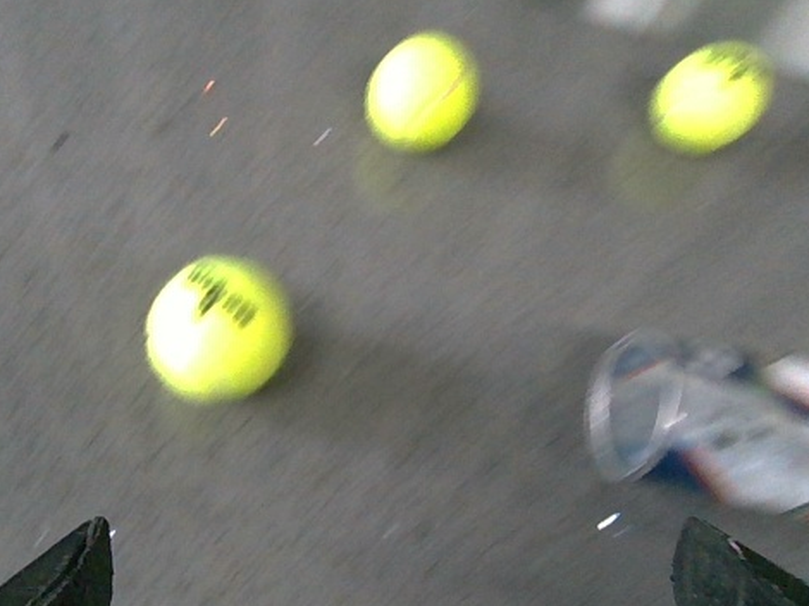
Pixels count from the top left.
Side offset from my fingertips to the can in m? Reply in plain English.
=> Laterally, the can lies away from the gripper tips by 0.19 m right.
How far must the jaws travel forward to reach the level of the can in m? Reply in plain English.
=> The forward offset of the can from the gripper's fingertips along the gripper's pointing direction is 0.20 m.
